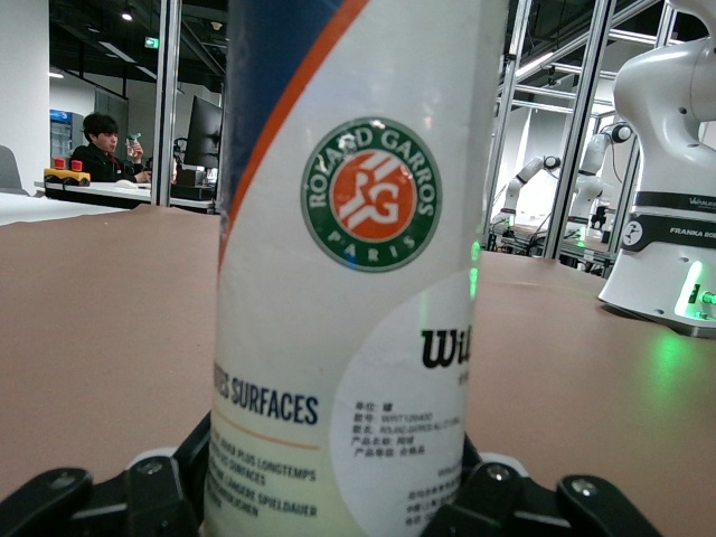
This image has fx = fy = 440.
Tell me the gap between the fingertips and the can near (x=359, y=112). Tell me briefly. Distance from the claw tips to the can near (x=359, y=112) is estimated at 12.3 cm.
